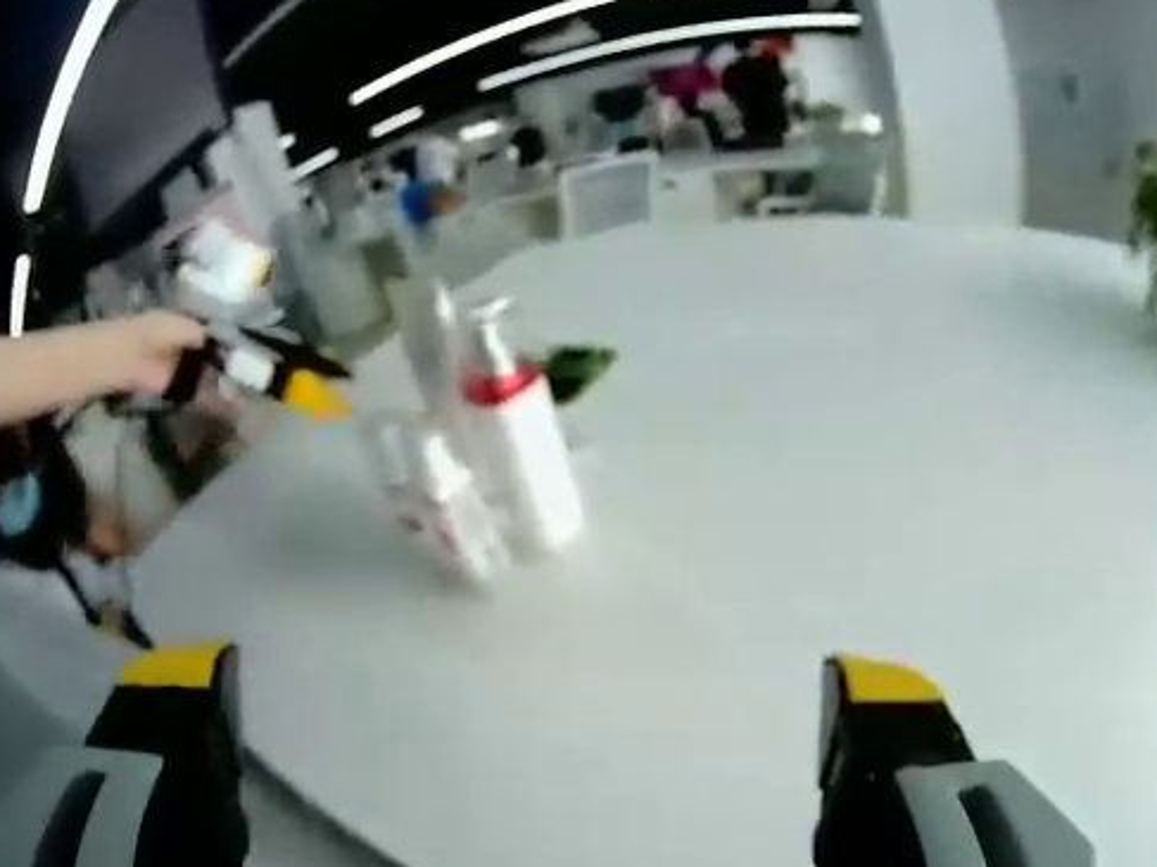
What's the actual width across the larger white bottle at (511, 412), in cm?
approx. 4.9 centimeters
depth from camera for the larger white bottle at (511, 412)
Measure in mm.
approx. 265 millimeters
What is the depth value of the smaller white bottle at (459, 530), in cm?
approx. 27.5 centimeters
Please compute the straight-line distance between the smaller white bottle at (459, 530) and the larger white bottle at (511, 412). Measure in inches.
approx. 2.9 inches
